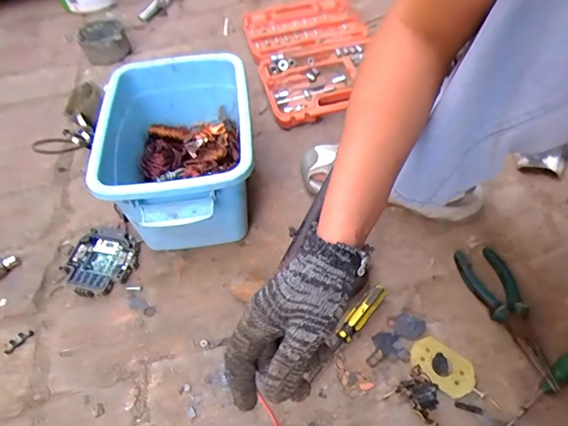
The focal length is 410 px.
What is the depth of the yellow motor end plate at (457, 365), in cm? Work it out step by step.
Opposite edges: (412, 346), (474, 388)
Physical size parallel to the image plane ≈ 8.8 cm
Apparent size = √((474 - 412)² + (388 - 346)²) = 75 px
Distance from the camera = focal length · physical size / apparent size = 410 · 8.8 / 75 = 48.1 cm
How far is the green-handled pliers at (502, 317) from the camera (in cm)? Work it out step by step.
Opposite edges: (457, 250), (548, 371)
Physical size parallel to the image plane ≈ 19.0 cm
Apparent size = √((548 - 457)² + (371 - 250)²) = 151 px
Distance from the camera = focal length · physical size / apparent size = 410 · 19.0 / 151 = 51.6 cm
